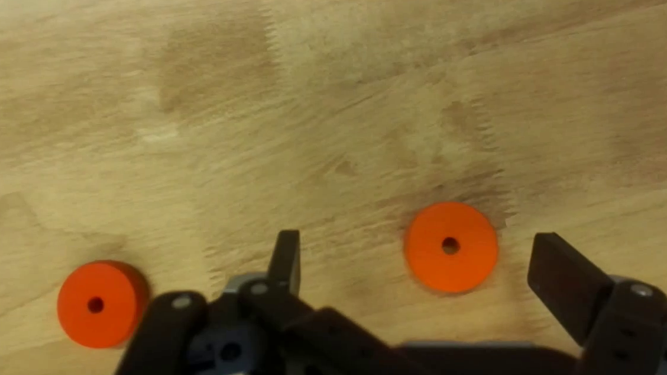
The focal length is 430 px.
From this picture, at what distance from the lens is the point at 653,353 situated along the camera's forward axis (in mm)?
84

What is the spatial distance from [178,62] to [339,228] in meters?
0.106

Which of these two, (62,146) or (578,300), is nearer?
(578,300)

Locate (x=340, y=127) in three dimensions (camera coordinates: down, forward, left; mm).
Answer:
(-27, 193, -3)

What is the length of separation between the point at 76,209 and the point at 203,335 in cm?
13.0

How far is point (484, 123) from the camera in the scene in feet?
0.621

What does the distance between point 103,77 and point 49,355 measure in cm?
12.8

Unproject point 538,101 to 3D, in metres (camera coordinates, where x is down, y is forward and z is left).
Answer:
(-0.037, 0.189, -0.089)

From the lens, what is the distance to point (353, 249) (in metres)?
0.187

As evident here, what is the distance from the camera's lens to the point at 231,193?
0.635ft

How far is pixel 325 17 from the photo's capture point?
0.652 feet

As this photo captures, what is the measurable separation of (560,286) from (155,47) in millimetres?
194

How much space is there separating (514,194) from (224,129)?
0.130 m

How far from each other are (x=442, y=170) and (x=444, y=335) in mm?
70

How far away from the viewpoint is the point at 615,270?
0.180 meters

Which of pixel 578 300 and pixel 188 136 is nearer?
pixel 578 300

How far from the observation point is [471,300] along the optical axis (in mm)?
182

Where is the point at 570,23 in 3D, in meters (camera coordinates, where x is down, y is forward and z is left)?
(-0.072, 0.191, -0.104)

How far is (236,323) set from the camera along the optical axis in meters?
0.110

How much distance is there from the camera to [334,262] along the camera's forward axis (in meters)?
0.187

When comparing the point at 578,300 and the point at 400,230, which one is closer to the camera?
the point at 578,300
